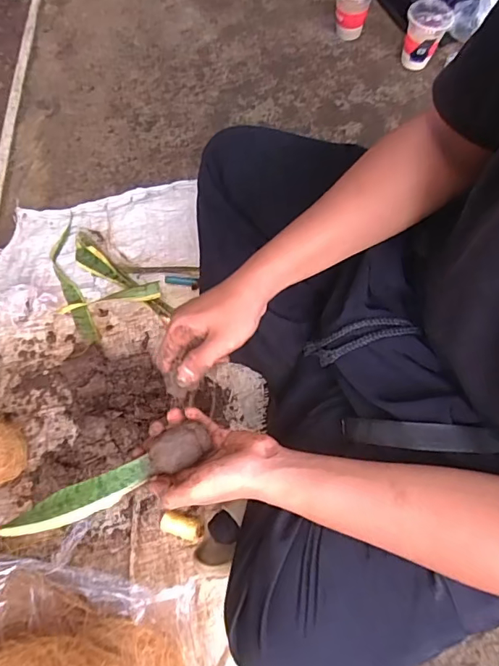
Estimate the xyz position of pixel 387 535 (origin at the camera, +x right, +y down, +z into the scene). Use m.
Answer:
(0.113, 0.165, 0.402)

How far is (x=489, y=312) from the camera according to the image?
36.9 centimetres

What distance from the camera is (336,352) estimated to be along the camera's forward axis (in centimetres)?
50.3

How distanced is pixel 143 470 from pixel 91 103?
89.4cm

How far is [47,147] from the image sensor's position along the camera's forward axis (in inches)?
38.83

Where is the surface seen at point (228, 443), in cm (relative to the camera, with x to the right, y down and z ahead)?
(-2.1, 11.0, 48.7)

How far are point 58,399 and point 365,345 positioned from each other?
50.4 cm

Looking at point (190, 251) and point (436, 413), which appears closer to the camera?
point (436, 413)

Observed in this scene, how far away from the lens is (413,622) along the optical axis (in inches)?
16.08

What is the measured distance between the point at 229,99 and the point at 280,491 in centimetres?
88.9

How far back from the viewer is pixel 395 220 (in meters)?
0.452

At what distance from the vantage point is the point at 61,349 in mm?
795

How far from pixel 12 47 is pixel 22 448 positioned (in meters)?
1.014

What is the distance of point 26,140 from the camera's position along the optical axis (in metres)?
0.995

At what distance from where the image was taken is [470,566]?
37.4cm

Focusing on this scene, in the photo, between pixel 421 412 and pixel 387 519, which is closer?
pixel 387 519

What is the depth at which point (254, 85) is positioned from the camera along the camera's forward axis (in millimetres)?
1044

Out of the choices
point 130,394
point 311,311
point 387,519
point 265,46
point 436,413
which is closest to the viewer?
point 387,519

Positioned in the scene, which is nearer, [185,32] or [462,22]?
[462,22]

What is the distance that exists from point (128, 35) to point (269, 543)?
3.944 ft

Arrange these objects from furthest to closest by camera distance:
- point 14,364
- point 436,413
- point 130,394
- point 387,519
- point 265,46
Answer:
point 265,46 → point 14,364 → point 130,394 → point 436,413 → point 387,519

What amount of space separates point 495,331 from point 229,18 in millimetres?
1152

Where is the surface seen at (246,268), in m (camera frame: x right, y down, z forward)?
(-0.003, -0.063, 0.457)
